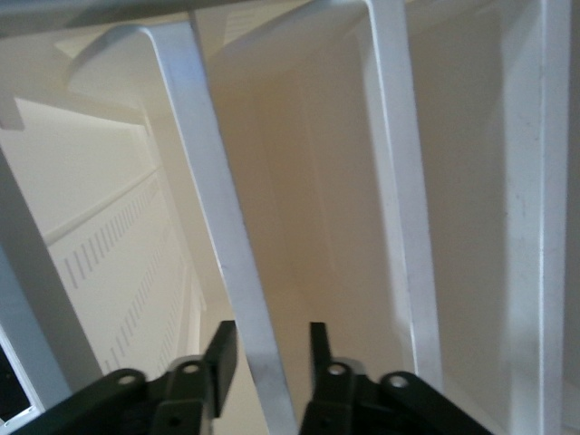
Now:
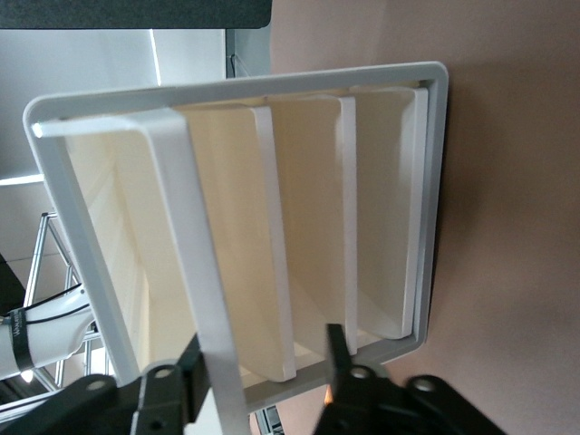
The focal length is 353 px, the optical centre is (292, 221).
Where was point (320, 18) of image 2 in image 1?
out of view
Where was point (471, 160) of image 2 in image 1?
out of view
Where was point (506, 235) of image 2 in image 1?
out of view
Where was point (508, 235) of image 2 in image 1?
out of view
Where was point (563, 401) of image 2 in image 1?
out of view
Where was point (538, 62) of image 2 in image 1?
out of view
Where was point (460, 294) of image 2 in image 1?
out of view
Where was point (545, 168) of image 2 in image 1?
out of view
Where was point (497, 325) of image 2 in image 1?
out of view
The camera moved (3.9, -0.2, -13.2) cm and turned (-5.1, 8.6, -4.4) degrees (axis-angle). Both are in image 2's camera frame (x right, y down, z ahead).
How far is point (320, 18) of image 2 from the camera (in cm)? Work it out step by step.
Same point in image 1: out of view, so can't triangulate
Depth by eye: about 47.2 cm
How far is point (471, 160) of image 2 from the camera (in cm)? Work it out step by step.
Same point in image 1: out of view, so can't triangulate
Depth by eye: about 27.9 cm
